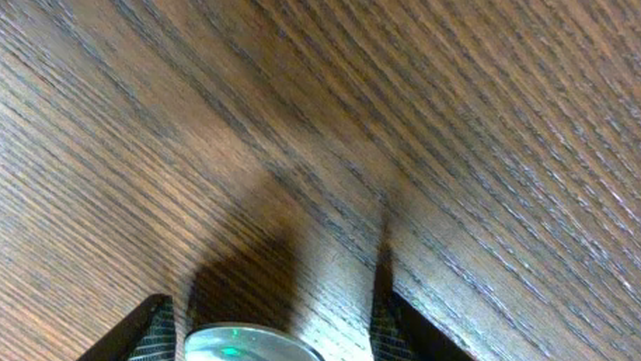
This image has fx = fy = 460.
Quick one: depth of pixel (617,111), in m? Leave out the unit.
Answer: 0.085
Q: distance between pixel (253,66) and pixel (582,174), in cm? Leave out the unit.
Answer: 6.4
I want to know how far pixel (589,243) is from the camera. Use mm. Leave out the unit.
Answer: 95
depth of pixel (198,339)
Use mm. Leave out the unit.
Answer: 98
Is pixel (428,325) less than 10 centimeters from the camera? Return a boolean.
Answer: True
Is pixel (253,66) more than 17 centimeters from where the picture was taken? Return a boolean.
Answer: False
